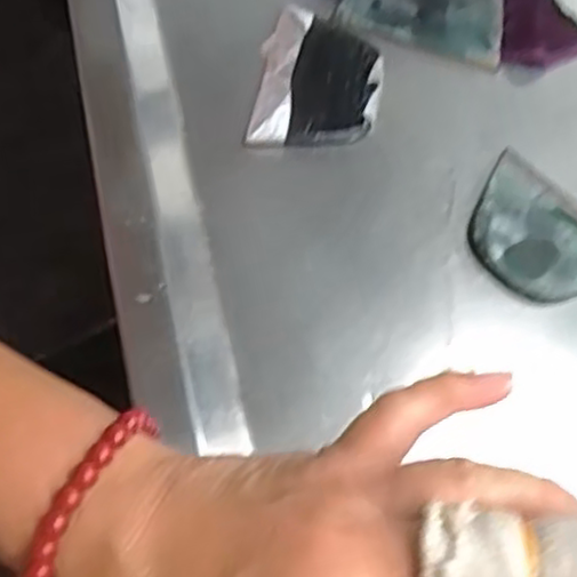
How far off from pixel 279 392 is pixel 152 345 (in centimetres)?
5.8

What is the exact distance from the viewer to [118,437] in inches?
9.93

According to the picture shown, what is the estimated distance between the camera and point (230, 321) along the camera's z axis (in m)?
0.36

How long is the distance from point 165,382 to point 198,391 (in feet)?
0.05

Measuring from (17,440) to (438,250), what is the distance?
205mm

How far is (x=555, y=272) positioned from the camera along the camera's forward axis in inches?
14.27

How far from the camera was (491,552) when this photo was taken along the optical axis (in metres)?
0.20

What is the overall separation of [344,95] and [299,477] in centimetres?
22.0

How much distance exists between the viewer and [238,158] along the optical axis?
15.79 inches

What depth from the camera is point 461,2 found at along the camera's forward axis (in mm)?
417

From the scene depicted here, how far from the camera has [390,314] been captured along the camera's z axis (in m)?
0.36

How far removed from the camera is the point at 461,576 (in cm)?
20.2

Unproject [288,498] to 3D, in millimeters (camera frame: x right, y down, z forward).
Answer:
(0, 60, 229)

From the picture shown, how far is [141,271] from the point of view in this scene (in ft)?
1.19

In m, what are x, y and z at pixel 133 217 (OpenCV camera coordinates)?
(-0.070, -0.032, 0.374)

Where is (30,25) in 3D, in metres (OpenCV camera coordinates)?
(-0.385, -0.396, 1.241)

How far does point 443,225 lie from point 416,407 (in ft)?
0.52

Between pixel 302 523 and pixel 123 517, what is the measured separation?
0.05 metres

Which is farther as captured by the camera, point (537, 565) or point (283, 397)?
point (283, 397)
